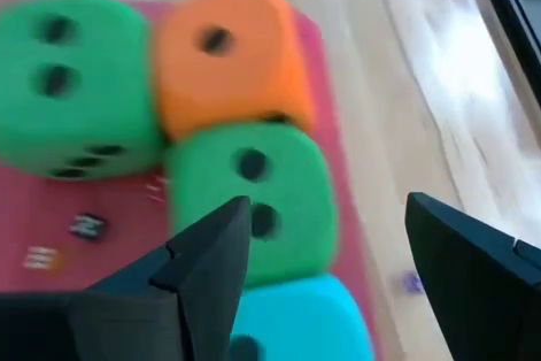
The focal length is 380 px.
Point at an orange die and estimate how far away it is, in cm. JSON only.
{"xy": [230, 60], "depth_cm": 18.9}
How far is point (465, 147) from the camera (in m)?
0.33
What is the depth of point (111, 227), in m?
0.23
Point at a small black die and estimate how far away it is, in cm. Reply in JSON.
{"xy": [87, 228], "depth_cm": 21.8}
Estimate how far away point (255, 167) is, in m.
0.18
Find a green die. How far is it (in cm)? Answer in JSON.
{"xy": [62, 112], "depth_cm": 16.8}
